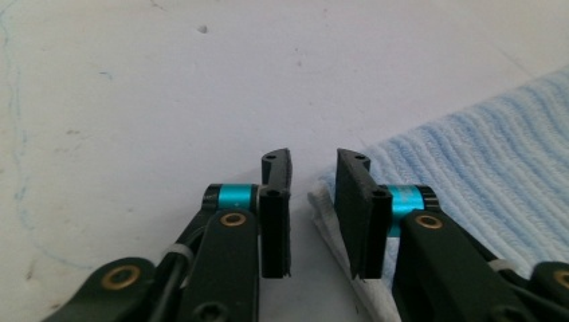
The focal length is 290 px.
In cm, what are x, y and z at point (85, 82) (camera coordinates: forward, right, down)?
(13.3, -9.2, -3.6)

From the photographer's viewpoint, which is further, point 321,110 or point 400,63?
point 400,63

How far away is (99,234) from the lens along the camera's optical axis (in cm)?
9.8

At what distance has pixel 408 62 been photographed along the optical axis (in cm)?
18.1

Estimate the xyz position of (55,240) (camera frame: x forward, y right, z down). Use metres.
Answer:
(0.095, -0.076, 0.026)

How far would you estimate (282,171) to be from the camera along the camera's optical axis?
0.279 ft

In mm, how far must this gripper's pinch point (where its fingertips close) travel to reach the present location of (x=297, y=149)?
22

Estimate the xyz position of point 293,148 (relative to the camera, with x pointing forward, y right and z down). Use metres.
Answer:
(0.131, 0.004, -0.006)

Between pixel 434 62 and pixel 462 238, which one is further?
pixel 434 62

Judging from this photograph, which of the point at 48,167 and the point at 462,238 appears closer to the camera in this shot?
the point at 462,238

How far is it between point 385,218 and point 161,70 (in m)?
0.128

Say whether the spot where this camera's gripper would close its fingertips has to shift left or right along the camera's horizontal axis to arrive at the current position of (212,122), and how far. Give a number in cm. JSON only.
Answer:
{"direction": "left", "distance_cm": 4.2}

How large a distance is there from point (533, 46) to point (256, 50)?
0.211 m

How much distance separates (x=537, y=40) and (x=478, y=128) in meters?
0.142

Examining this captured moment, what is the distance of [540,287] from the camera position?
55 mm

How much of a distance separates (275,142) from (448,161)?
0.076 meters

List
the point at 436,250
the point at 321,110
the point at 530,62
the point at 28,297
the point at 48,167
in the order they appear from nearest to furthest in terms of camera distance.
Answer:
the point at 436,250, the point at 28,297, the point at 48,167, the point at 321,110, the point at 530,62

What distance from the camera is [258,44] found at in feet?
0.550

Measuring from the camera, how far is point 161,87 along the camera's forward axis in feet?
0.455

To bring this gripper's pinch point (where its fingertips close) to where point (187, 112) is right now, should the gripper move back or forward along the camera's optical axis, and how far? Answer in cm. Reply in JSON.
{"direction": "forward", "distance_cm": 1.9}

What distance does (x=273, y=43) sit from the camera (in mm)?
170

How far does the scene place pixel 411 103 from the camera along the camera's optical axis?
16.0cm

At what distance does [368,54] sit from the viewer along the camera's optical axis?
0.179 m

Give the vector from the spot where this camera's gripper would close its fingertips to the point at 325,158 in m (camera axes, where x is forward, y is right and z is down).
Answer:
(0.017, 0.009, -0.008)

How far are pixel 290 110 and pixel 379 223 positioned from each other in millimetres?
83

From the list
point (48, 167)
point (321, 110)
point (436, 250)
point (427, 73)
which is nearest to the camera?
point (436, 250)

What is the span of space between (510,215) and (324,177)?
0.073m
